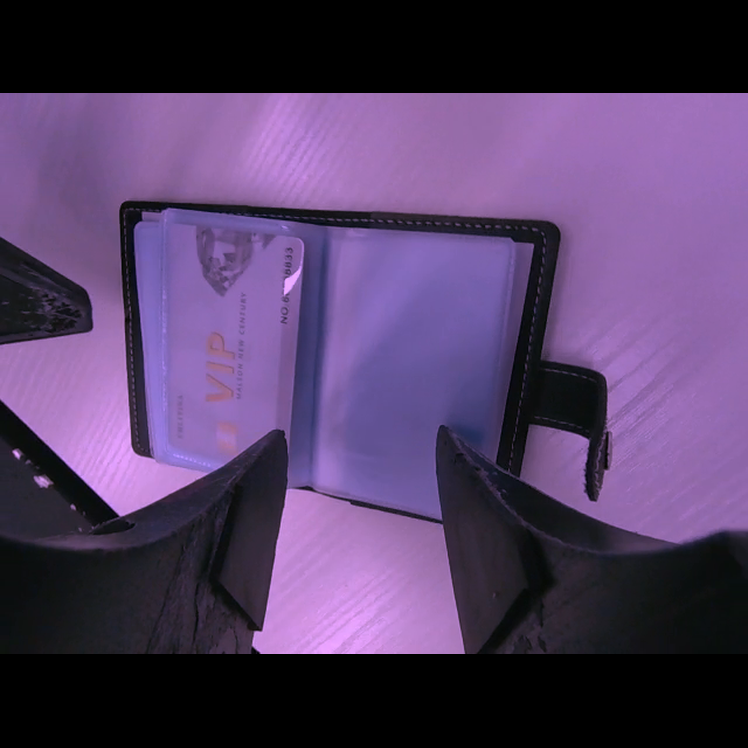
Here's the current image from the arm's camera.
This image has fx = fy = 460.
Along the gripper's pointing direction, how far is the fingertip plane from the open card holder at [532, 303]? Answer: 2.5cm
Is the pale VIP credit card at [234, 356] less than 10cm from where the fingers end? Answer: Yes
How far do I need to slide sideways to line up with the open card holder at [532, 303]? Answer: 5.2cm right
